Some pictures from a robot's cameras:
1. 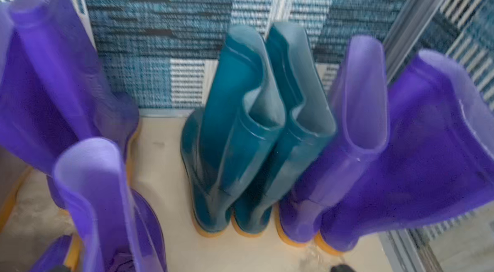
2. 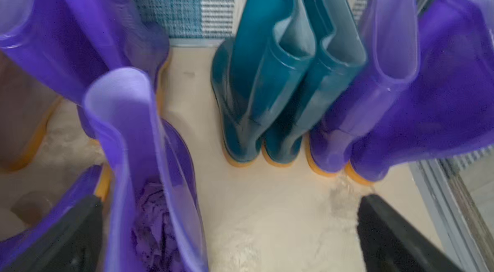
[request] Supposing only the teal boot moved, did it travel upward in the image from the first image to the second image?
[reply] yes
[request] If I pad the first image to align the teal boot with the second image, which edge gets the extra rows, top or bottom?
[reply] bottom
